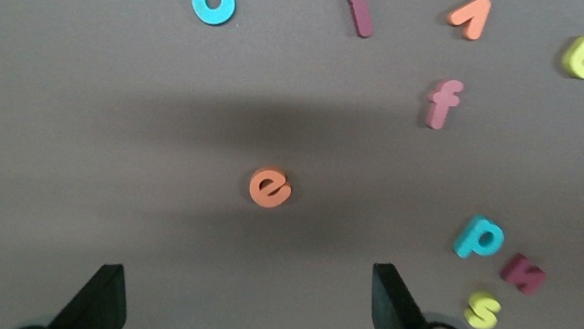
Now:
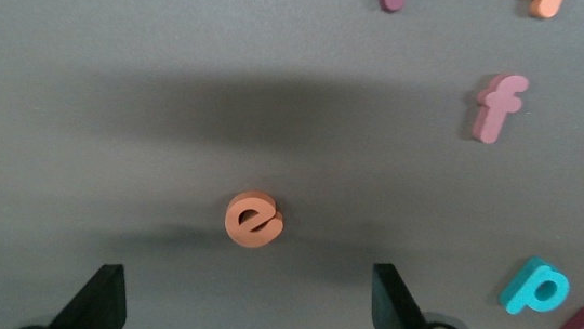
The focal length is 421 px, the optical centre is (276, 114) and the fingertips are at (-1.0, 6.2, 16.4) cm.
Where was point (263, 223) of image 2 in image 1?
[277, 189]
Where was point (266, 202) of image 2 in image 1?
[279, 174]
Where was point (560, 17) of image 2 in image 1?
[483, 39]
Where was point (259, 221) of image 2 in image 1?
[274, 187]
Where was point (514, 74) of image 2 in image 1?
[452, 79]
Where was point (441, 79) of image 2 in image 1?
[402, 84]
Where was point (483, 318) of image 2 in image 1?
[441, 263]
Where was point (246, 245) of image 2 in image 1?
[265, 205]
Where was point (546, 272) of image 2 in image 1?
[485, 224]
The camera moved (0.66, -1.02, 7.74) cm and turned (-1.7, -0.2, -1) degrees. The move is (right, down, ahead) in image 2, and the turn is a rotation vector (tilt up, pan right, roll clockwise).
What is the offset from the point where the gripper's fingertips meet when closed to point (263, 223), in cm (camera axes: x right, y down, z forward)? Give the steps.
In image 1: (277, 189)
Lens distortion: small
With the camera's turn undone = (277, 189) rotated by (1.7, 0.2, 1) degrees = (277, 176)
Parallax in y = 176 - 223 = -47 px
Pixels from centre = 176 - 114 = 62 px
Depth = (focal length * move down - pixels from centre * move ahead) / parallax = (421 * (-1.02) - 62 * 7.74) / (-47) = (-429.42 - 479.88) / (-47) = -909.3 / (-47) = 19.3 cm
Right of the camera = (x - centre x) * depth / focal length = (263 - 276) * 19.3 / 421 = -0.6 cm
Down from the camera = (y - centre y) * depth / focal length = (223 - 114) * 19.3 / 421 = 5.0 cm
From the fingertips = (right, down, depth) - fingertips = (-0.6, 5.0, 19.3) - (-1.0, 6.2, 16.4) = (0.4, -1.2, 2.9) cm
Between the fingers? no
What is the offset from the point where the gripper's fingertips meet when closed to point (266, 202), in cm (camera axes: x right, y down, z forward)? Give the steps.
In image 1: (279, 174)
Lens distortion: small
With the camera's turn undone = (279, 174) rotated by (1.7, 0.2, 1) degrees = (280, 161)
Parallax in y = 161 - 202 = -41 px
Pixels from centre = 161 - 114 = 47 px
Depth = (focal length * move down - pixels from centre * move ahead) / parallax = (421 * (-1.02) - 47 * 7.74) / (-41) = (-429.42 - 363.78) / (-41) = -793.2 / (-41) = 19.3 cm
Right of the camera = (x - centre x) * depth / focal length = (266 - 276) * 19.3 / 421 = -0.5 cm
Down from the camera = (y - centre y) * depth / focal length = (202 - 114) * 19.3 / 421 = 4.0 cm
From the fingertips = (right, down, depth) - fingertips = (-0.5, 4.0, 19.3) - (-1.0, 6.2, 16.4) = (0.5, -2.2, 2.9) cm
Between the fingers? no
